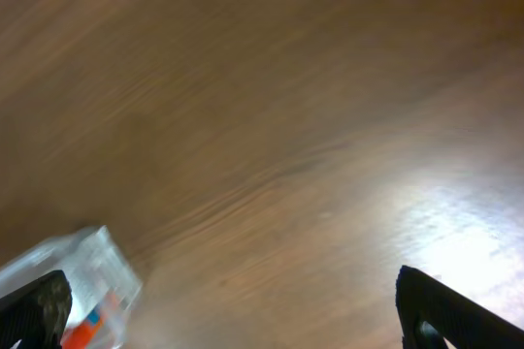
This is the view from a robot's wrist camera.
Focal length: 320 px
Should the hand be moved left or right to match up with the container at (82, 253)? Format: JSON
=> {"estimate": "left"}
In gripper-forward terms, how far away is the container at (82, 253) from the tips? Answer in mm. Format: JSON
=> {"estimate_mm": 195}
